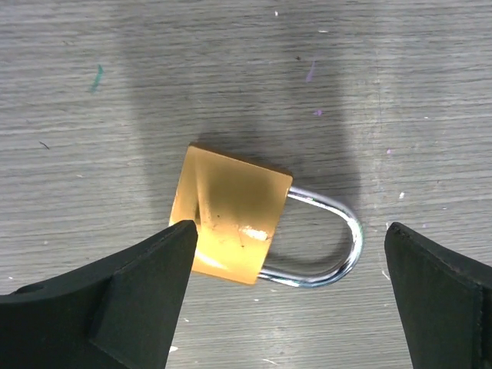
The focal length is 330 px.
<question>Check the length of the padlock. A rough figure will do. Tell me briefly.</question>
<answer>Around 10 cm long.</answer>
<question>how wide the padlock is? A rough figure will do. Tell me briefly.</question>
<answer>Looks like 6 cm.</answer>
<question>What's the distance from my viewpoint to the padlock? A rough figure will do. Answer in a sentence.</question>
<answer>It's 15 cm away.</answer>
